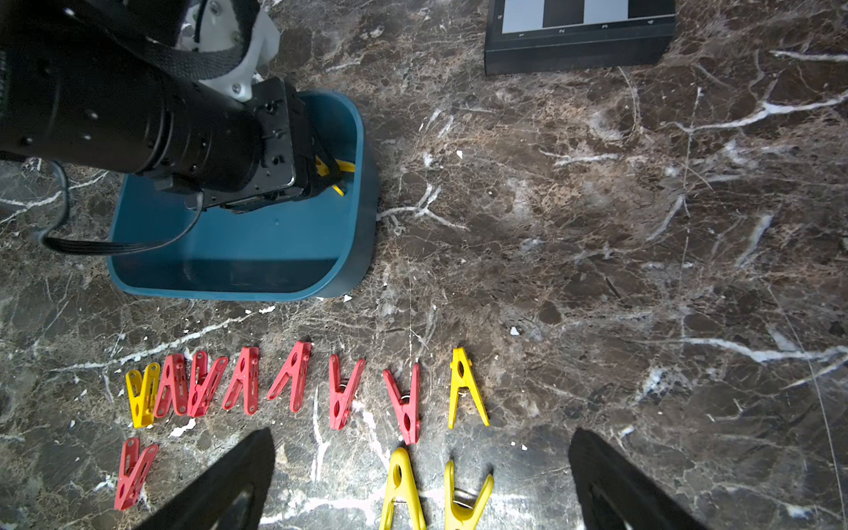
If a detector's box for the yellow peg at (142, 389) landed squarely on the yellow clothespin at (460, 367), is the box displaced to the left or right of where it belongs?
right
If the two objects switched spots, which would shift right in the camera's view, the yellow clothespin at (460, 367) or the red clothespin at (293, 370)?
the red clothespin
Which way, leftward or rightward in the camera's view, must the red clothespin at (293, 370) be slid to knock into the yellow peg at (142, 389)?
leftward
